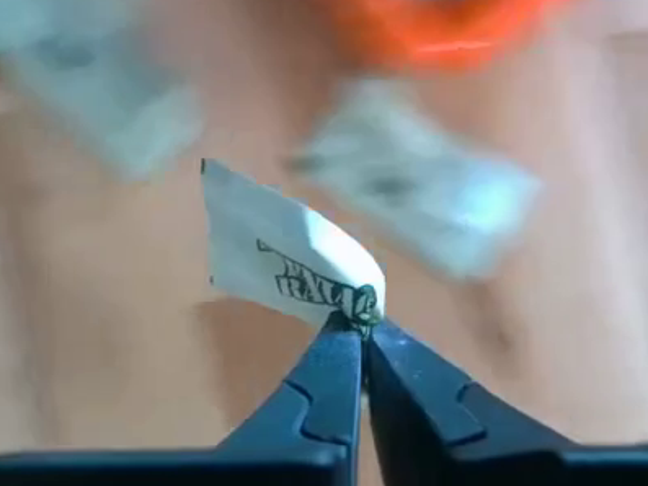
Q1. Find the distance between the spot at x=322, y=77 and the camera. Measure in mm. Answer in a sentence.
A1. Its depth is about 145 millimeters.

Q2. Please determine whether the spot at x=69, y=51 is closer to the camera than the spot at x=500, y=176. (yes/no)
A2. Yes

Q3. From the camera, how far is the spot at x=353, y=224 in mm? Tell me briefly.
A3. Around 147 millimeters.

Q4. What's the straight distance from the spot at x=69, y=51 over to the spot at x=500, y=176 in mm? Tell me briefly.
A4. Close to 118 millimeters.

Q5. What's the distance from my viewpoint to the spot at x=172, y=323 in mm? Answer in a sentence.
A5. The spot at x=172, y=323 sits about 141 millimeters away.

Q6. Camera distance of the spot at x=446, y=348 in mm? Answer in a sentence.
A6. Its depth is about 151 millimeters.

